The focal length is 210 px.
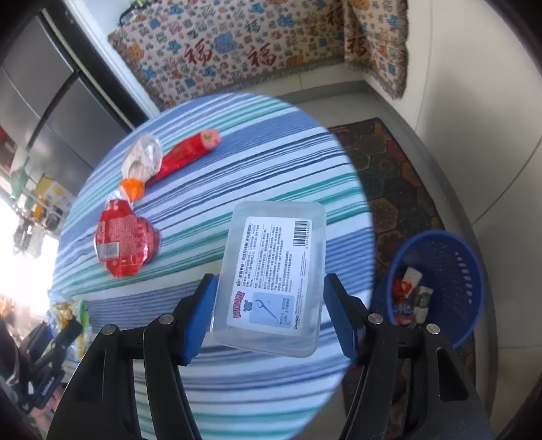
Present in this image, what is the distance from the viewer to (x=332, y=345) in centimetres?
12.8

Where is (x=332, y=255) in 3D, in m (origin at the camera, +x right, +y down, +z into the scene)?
(0.051, 0.024, 0.159)

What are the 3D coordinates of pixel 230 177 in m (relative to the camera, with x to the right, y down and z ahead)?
(-0.041, -0.053, 0.224)

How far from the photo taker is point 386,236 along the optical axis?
0.58 m

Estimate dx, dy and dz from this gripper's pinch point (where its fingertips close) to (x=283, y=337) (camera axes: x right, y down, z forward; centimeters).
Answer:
(0.7, 2.1, -3.4)

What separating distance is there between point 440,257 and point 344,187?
0.40 m

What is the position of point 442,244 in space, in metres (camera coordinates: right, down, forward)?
(0.380, 0.042, 0.336)

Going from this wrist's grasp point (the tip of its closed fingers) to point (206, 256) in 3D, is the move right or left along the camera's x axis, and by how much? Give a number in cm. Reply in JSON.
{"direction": "left", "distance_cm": 5.9}

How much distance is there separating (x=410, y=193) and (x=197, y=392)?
78.7 centimetres

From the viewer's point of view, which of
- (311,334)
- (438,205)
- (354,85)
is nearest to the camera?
(311,334)

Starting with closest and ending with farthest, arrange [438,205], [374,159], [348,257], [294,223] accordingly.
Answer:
1. [294,223]
2. [348,257]
3. [438,205]
4. [374,159]

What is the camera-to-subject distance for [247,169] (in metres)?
0.22

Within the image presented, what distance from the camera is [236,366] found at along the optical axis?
13.7 cm

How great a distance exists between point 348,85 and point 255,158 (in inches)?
37.96

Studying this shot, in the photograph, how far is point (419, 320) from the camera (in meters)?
0.40

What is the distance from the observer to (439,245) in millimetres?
345

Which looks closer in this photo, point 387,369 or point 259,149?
point 387,369

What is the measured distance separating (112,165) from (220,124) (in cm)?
27.8

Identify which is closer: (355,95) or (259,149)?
(259,149)

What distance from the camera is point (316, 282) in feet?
0.36

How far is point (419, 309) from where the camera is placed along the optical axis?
0.41m

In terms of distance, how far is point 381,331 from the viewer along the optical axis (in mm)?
63

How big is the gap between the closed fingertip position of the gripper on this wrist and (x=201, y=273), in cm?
8.2

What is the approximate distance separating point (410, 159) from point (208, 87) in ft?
2.99

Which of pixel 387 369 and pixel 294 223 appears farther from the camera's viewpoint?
pixel 294 223

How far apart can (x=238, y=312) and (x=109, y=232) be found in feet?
0.61

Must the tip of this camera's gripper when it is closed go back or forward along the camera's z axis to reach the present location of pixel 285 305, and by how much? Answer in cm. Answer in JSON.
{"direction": "back", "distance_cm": 2.6}
